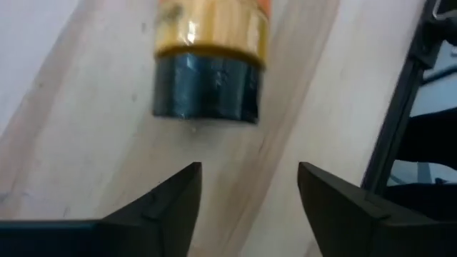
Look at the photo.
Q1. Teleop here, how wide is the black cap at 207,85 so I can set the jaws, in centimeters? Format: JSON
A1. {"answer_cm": 2.0}

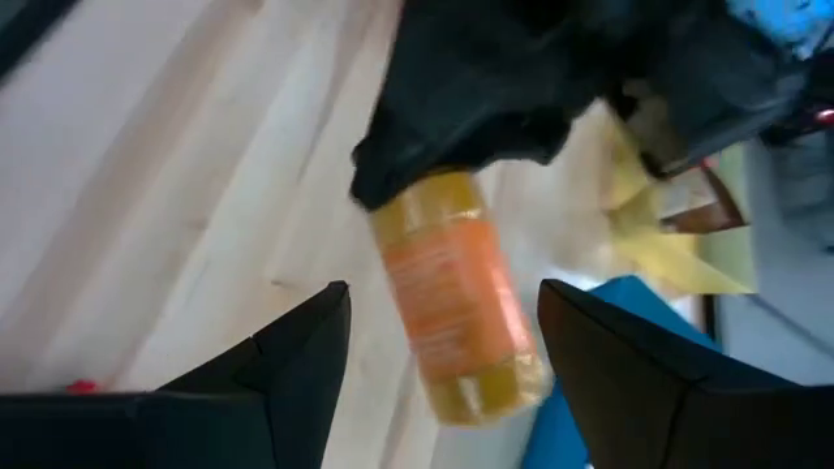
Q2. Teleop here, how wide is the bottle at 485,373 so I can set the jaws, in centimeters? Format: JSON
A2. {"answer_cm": 4.3}

